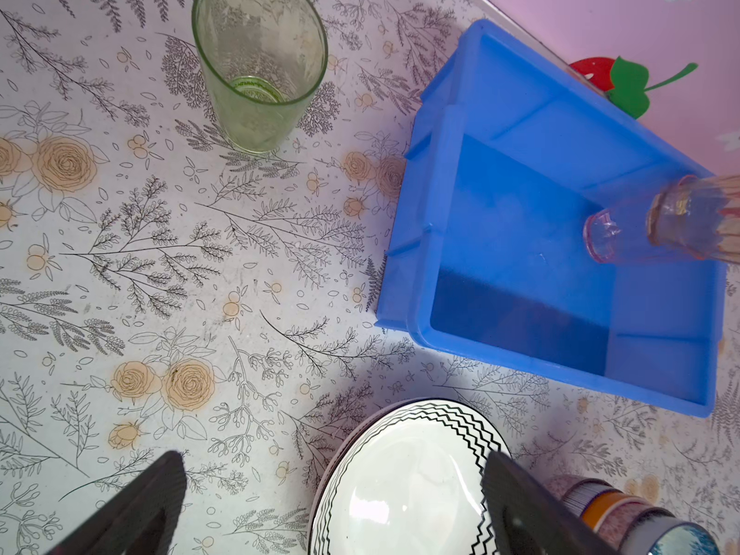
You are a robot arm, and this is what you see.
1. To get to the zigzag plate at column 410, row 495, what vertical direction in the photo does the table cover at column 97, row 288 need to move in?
Down
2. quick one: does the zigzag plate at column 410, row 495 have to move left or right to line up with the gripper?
Left
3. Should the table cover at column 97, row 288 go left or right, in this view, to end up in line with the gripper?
Right
